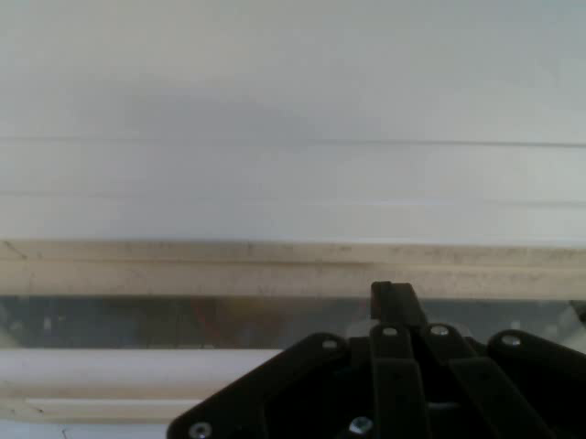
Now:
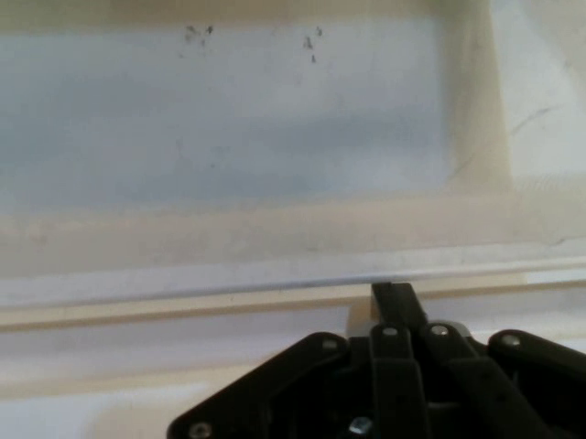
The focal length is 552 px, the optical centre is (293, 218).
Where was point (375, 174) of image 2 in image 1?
out of view
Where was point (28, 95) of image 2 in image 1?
out of view
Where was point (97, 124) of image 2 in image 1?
out of view
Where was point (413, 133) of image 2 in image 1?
out of view
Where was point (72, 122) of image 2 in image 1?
out of view
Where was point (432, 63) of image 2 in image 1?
out of view
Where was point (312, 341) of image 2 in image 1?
on the gripper
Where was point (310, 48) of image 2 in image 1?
out of view
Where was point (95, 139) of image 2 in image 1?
out of view
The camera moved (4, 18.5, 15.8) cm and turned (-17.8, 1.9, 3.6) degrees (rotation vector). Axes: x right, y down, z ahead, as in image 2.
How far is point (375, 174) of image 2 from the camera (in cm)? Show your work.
Match in image 1: out of view, so can't triangulate
Depth ≈ 33.9 cm
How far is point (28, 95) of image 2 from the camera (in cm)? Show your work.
Match in image 1: out of view, so can't triangulate
Depth ≈ 34.2 cm
